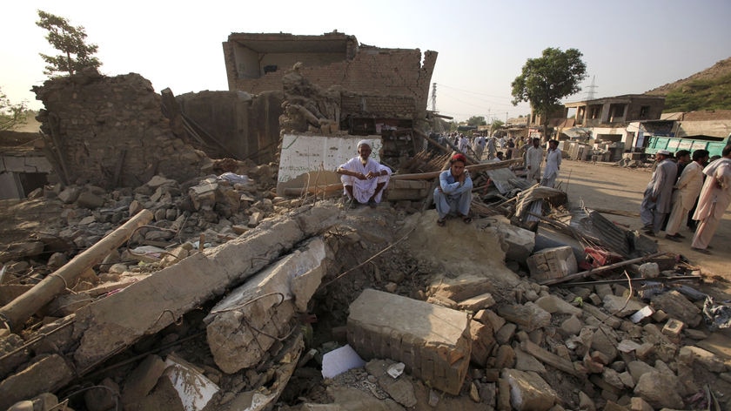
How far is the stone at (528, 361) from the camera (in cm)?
274.0
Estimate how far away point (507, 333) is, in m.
2.904
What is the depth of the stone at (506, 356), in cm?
269.9
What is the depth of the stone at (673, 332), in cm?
313.5
